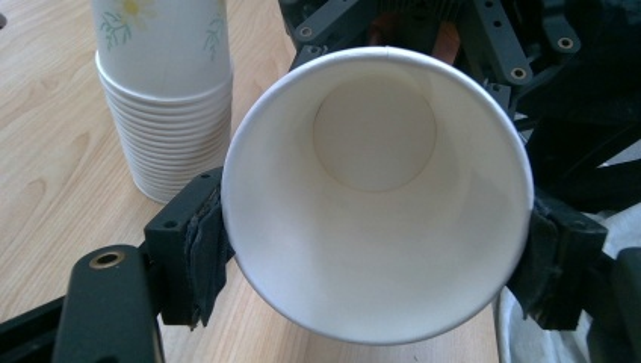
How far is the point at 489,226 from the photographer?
0.286ft

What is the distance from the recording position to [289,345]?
0.671 ft

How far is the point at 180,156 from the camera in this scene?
0.205 meters

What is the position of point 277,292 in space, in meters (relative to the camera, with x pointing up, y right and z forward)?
(-0.030, -0.011, 0.087)

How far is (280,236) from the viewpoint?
98 mm

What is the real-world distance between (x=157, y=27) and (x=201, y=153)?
3.34 inches

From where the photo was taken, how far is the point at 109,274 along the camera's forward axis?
2.37 inches

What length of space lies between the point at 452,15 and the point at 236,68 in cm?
26.4

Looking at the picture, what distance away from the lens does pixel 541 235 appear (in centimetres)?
7.3

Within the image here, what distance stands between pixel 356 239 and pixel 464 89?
6.4 centimetres

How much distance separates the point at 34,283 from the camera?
0.630ft

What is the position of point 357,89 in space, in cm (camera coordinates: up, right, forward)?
(3.3, 1.4, 12.0)

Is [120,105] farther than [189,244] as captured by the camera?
Yes

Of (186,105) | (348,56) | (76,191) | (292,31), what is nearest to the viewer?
(348,56)

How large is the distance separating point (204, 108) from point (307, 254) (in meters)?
0.121

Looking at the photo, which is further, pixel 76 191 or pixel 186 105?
pixel 76 191

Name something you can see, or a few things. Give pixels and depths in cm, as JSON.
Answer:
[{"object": "top cup", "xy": [162, 35], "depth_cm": 14.6}]

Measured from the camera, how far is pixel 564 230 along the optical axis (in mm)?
68
